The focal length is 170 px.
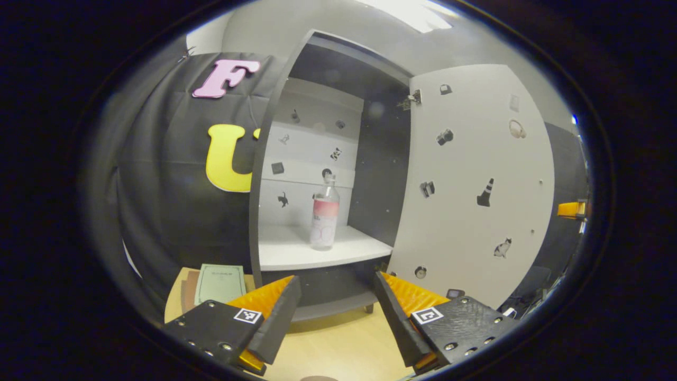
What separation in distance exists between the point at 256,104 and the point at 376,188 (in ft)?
2.298

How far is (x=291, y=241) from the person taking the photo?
0.430 meters

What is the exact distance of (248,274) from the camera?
2.115 feet

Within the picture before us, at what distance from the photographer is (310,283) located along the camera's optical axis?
50.1cm

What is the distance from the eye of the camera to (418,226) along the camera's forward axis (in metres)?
0.387

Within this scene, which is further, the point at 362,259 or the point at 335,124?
the point at 335,124

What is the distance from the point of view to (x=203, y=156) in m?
0.526

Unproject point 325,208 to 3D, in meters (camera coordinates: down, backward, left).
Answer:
(0.041, -0.400, 0.029)

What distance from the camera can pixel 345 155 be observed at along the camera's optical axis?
2.154ft

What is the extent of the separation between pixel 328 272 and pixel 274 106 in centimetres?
63.2

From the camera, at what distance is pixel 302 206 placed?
59.8 cm

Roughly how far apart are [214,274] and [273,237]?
1.110ft

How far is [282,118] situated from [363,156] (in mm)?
350

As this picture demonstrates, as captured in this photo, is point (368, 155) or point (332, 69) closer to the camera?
point (332, 69)

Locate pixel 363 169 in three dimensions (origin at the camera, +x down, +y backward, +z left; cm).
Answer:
(-10.4, -63.6, -9.8)

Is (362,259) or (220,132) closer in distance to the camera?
(362,259)

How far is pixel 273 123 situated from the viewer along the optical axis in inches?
20.17
